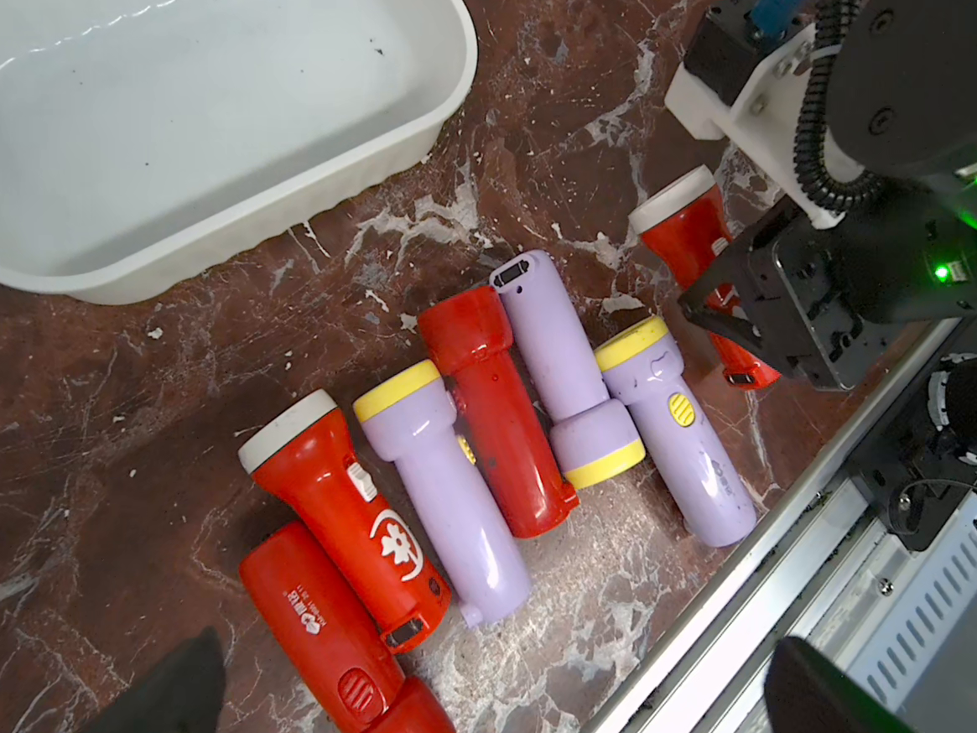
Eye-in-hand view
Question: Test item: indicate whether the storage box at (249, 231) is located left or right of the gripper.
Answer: left

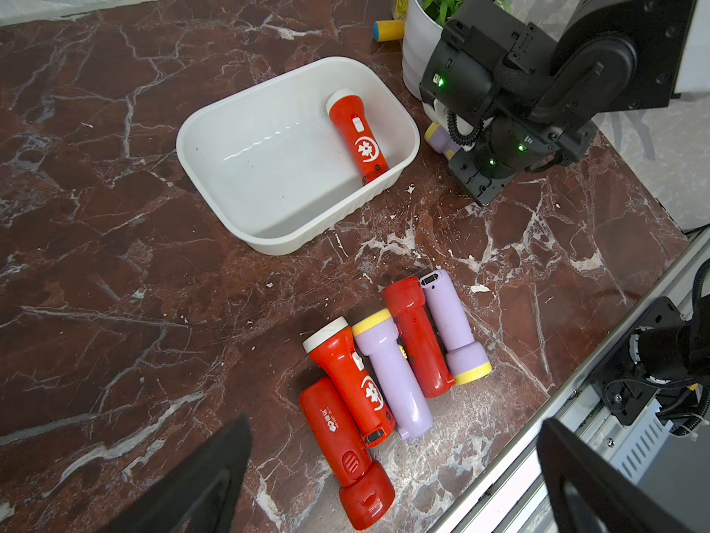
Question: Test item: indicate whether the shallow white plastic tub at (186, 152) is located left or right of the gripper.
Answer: left

